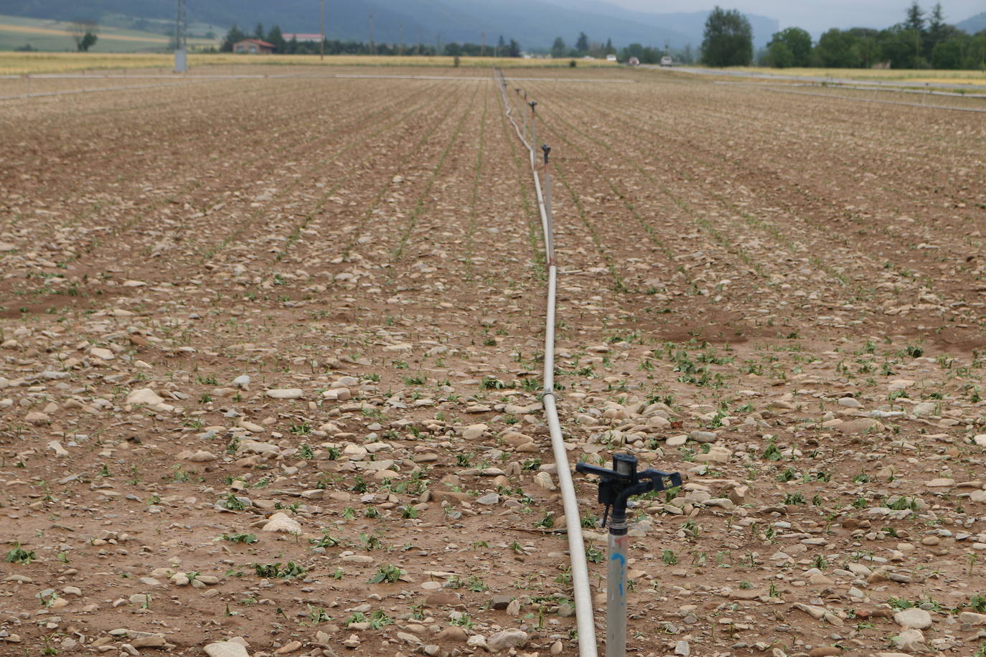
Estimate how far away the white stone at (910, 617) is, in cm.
531.2
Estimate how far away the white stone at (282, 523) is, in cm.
646.5
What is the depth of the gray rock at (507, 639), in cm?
516.4
